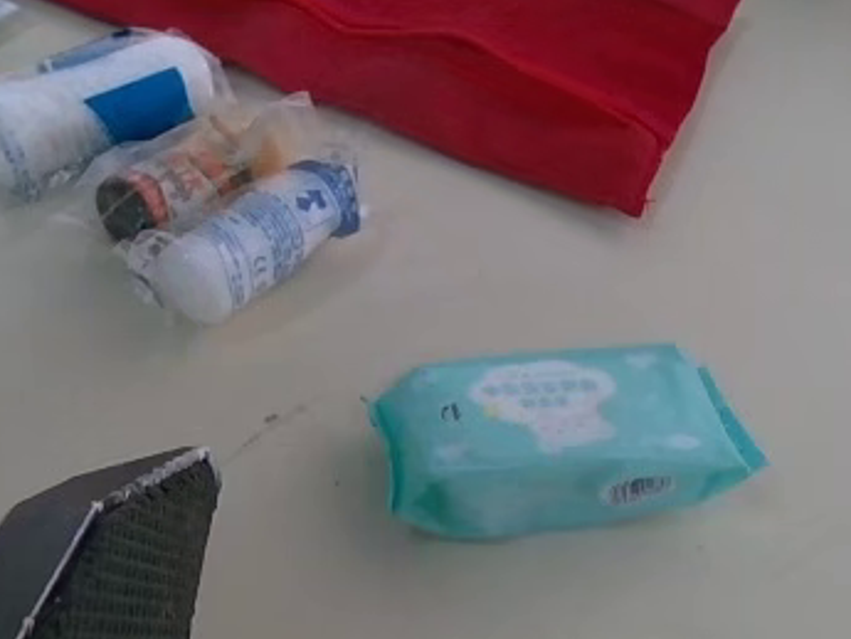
To focus on the teal packet at (583, 437) instead of the red pouch, should a photographer set the lens farther or nearer?
nearer
If the photo were read like a map with north at the top, which of the teal packet at (583, 437) or the red pouch would be further south?
the teal packet
If the teal packet at (583, 437) were shoved to the left across the picture, would it head toward the edge or the middle?
the middle
If depth is the z coordinate along the optical axis, pointing away from the lens, is the depth of the red pouch higher than that of the teal packet at (583, 437)?
yes
